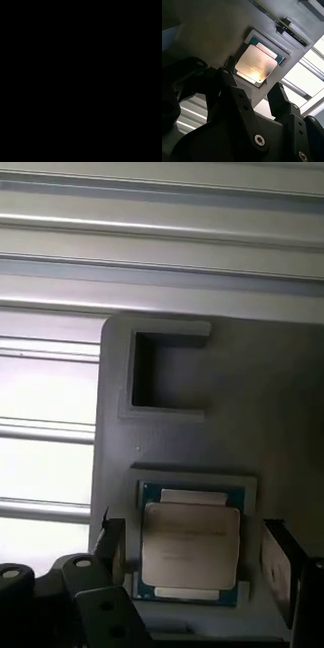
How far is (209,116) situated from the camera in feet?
0.31

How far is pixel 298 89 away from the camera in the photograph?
0.673 feet

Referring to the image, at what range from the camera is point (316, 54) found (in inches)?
6.86

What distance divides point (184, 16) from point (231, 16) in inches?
2.09

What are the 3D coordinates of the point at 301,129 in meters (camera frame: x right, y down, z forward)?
(0.038, 0.032, 0.085)

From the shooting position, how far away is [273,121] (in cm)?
9.0

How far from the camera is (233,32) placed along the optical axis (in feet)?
0.52

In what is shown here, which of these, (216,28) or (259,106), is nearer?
(216,28)

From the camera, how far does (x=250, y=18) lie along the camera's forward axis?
0.488ft

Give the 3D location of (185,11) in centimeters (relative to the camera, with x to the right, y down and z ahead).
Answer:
(-6.3, -7.7, 14.9)

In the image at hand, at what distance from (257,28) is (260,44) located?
0.065 ft

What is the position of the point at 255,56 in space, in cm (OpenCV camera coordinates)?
(1.5, -2.8, 15.7)

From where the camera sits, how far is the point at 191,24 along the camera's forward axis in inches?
6.14

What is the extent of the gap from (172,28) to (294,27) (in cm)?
12.6

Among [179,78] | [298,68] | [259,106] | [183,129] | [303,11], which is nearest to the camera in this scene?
[179,78]

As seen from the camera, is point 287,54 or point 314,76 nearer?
point 287,54

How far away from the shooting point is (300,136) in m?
0.08

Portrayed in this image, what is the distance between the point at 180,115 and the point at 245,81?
0.485 ft

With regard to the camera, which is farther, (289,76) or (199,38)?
(289,76)

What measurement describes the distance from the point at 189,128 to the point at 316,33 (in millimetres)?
266

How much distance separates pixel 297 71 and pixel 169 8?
17.6 cm

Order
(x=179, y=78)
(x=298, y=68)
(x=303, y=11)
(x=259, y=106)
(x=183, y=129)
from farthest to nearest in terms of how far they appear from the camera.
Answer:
(x=183, y=129) → (x=259, y=106) → (x=298, y=68) → (x=303, y=11) → (x=179, y=78)

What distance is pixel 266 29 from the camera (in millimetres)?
154
